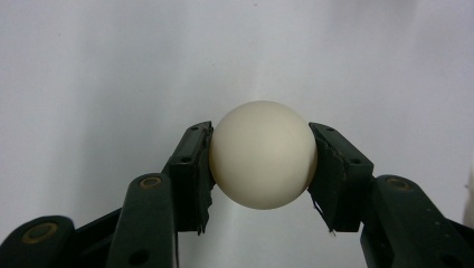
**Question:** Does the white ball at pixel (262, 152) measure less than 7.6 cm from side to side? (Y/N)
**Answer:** Y

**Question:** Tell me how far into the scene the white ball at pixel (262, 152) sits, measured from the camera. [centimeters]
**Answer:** Close to 6.9 cm.

